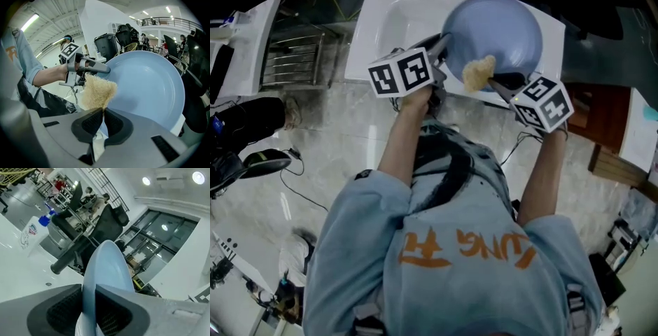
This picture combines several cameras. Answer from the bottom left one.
From the lens, the small bottle near (31,236) is about 8 inches away.
The real-world distance between the small bottle near (31,236) and the black faucet handle near (71,254) is approximately 6 inches.
Comparing how far the spot at (163,168) and the spot at (45,271) are from the camera, the nearer is the spot at (45,271).
